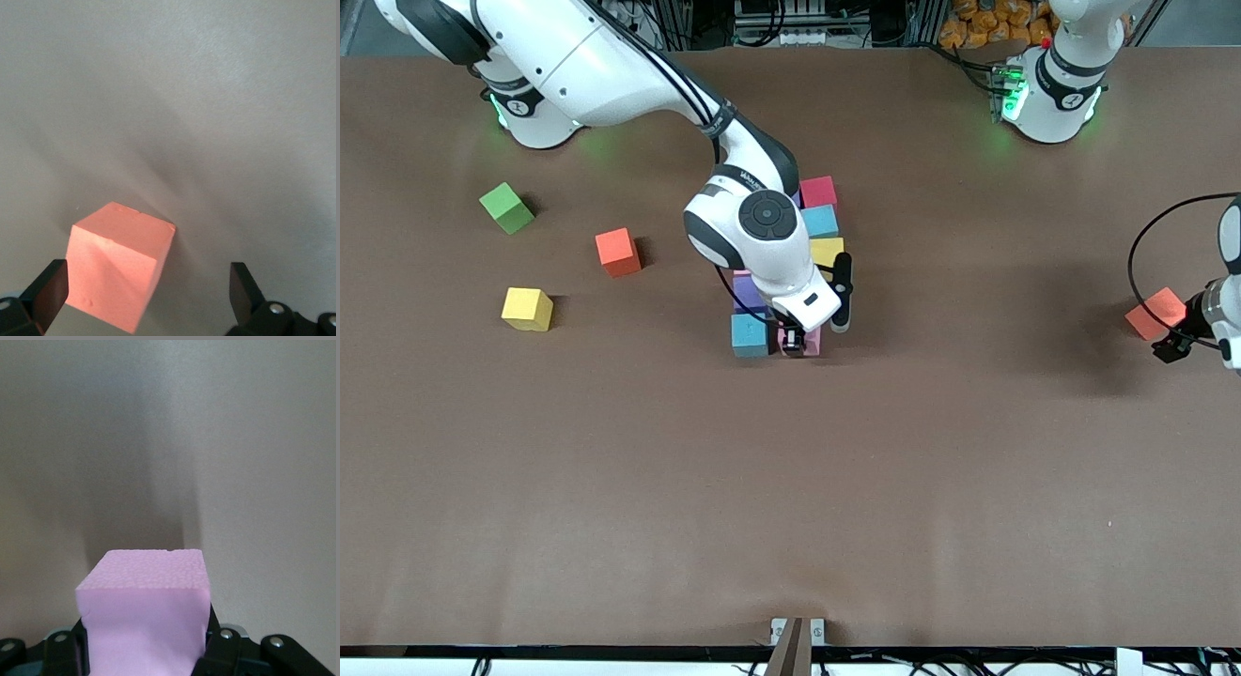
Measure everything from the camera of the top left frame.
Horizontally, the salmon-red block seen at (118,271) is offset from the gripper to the left.
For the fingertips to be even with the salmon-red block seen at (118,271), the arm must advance 1.4 cm.
